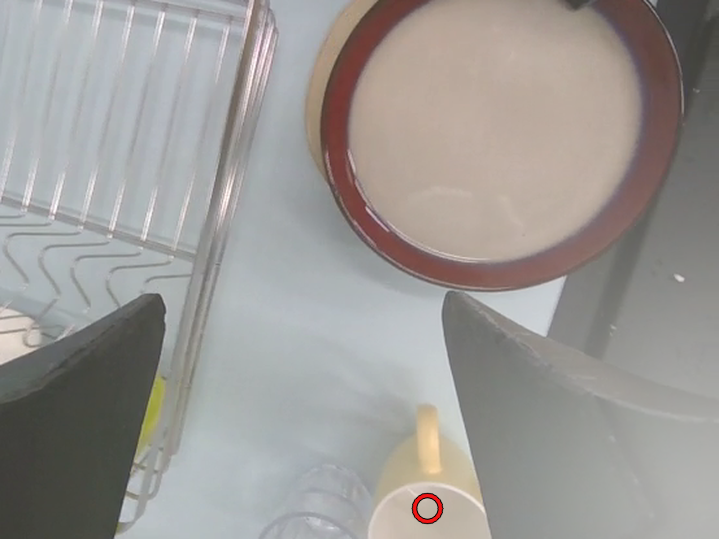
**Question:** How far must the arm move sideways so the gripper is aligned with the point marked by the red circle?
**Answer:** Roughly 8.1cm right.

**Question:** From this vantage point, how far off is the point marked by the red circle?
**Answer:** 33.3cm or so.

